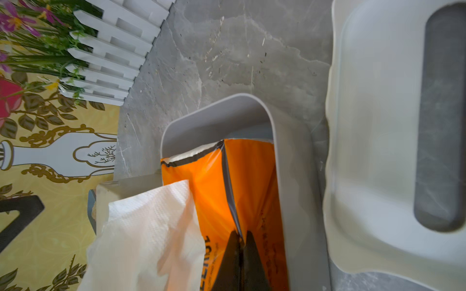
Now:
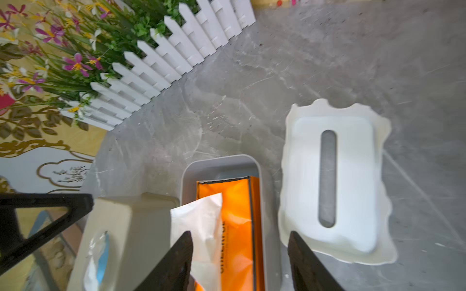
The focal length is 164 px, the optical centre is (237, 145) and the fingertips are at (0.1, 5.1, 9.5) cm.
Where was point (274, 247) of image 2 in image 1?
[319, 266]
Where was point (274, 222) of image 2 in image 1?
[316, 219]
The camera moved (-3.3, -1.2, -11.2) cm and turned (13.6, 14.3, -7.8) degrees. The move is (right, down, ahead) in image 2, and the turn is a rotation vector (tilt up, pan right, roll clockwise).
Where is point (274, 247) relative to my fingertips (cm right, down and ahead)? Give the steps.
Match in image 1: (319, 266)
Lens distortion: small
With the camera's turn undone = (319, 266) rotated by (-13.6, -14.3, 7.8) degrees = (264, 334)
Shift in y = 334 - 247 = 87 px
Pixels from centre = 334 - 145 = 189 px
Depth = (focal length × move down - pixels from centre × move ahead) / shift = (164 × (-1.2) - 189 × (-11.2)) / 87 = (-196.8 - (-2116.8)) / 87 = 1920 / 87 = 22.1 cm
Right of the camera ≈ 4.9 cm
Down from the camera ≈ 12.9 cm
Offset = (right, down, depth) - fingertips = (4.9, 12.9, 22.1) - (0.1, 5.1, 9.5) = (4.8, 7.8, 12.6) cm
Between the fingers? no
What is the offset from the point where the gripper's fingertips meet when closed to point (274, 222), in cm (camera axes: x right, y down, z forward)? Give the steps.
Match in image 1: (316, 219)
Lens distortion: small
With the camera's turn undone = (316, 219) rotated by (-13.6, -14.3, 7.8) degrees = (264, 272)
Shift in y = 272 - 222 = 50 px
Pixels from centre = 272 - 145 = 127 px
Depth = (focal length × move down - pixels from centre × move ahead) / shift = (164 × (-1.2) - 127 × (-11.2)) / 50 = (-196.8 - (-1422.4)) / 50 = 1225.6 / 50 = 24.5 cm
Right of the camera ≈ 5.4 cm
Down from the camera ≈ 10.7 cm
Offset = (right, down, depth) - fingertips = (5.4, 10.7, 24.5) - (0.1, 5.1, 9.5) = (5.3, 5.6, 15.0) cm
Between the fingers? no
